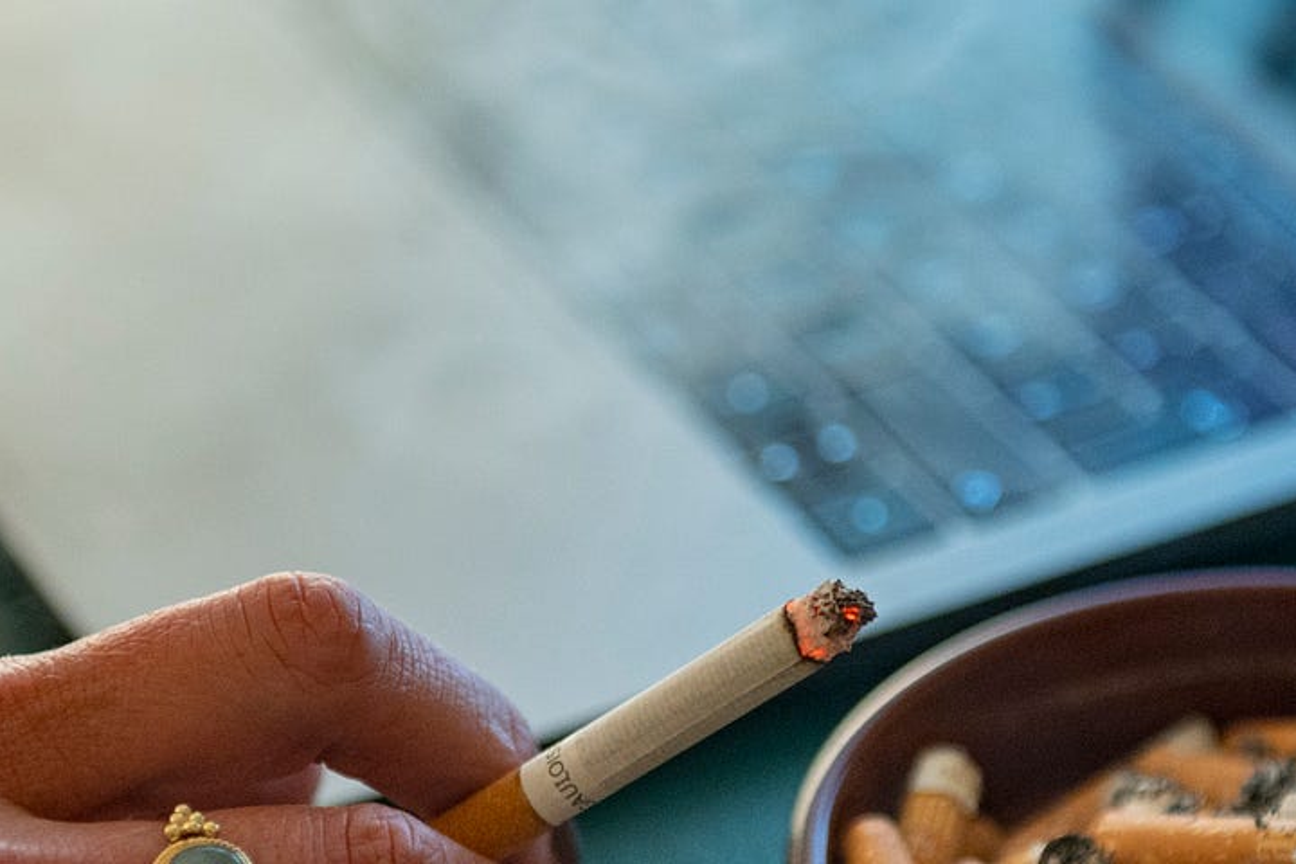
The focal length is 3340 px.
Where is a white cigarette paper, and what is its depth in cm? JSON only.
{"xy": [684, 706], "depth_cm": 39.1}
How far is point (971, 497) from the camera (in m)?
0.533
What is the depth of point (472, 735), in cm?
41.8
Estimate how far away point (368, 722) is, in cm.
41.8
